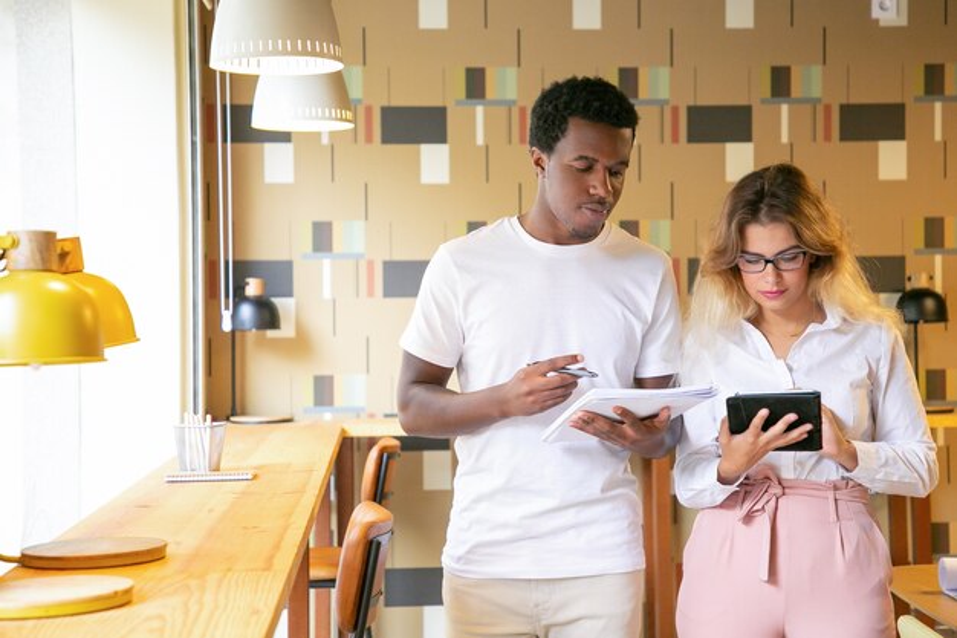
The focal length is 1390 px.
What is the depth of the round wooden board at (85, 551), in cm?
222.3
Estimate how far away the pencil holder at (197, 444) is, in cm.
365.0
